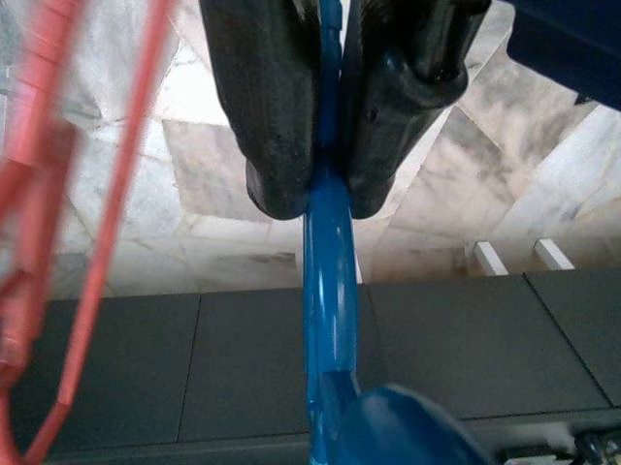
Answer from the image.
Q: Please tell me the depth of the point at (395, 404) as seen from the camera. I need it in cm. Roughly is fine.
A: 6 centimetres
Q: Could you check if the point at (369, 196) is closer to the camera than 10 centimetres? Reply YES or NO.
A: YES
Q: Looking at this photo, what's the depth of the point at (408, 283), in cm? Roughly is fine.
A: 88 centimetres
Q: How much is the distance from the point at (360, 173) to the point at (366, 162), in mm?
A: 5 millimetres
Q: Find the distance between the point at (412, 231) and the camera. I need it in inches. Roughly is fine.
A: 42 inches
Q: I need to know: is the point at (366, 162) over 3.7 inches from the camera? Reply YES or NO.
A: NO
